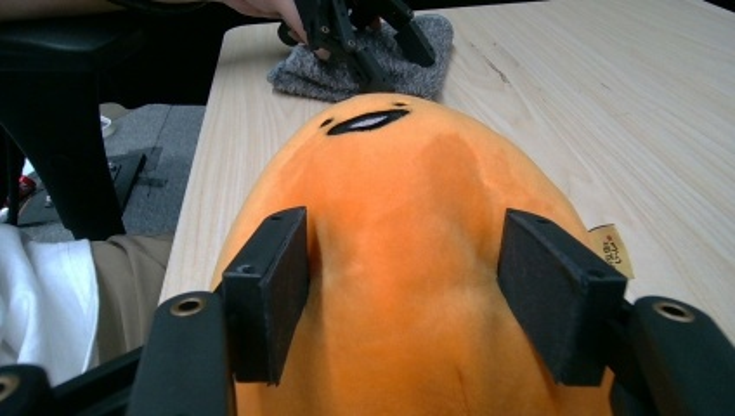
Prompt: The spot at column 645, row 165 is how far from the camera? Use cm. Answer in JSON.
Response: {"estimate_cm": 25.1}

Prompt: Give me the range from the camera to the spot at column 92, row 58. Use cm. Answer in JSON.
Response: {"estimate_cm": 29.1}

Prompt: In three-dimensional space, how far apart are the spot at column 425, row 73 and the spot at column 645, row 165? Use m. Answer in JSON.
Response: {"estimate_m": 0.177}

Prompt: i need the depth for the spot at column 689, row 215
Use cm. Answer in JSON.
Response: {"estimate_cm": 21.8}

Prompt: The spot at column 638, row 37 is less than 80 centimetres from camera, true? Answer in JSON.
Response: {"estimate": true}

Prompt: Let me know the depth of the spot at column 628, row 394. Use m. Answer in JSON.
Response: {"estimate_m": 0.062}

